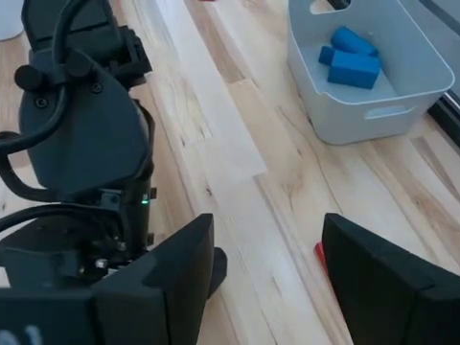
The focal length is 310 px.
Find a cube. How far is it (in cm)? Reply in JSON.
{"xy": [326, 56], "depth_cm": 43.1}
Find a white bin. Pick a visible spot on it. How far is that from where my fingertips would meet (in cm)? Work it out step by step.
Where the fingertips would meet: pixel (270, 227), depth ≈ 10.9 cm
White bin: pixel (356, 114), depth ≈ 32.2 cm
Forward = object depth - fingertip depth = 32.2 - 10.9 = 21.3 cm
Right of the fingertips ≈ 10.9 cm
Down from the fingertips ≈ -8.1 cm
Total distance = √(forward² + right² + down²) = √(21.3² + 10.9² + (-8.1)²) = 25.3 cm
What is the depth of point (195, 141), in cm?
38.6
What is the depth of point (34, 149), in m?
0.16
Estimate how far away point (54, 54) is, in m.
0.16
